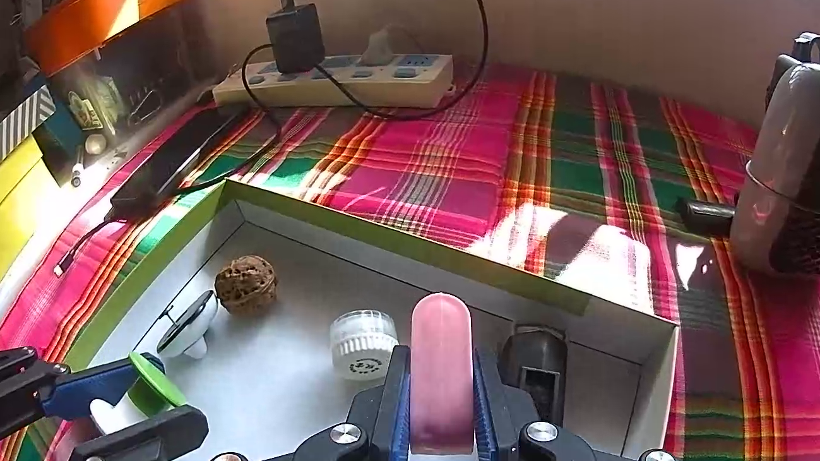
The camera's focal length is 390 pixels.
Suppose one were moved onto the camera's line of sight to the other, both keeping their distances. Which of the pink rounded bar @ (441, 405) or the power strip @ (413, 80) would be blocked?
the power strip
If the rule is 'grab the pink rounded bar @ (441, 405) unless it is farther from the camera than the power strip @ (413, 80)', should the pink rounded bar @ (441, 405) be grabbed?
yes
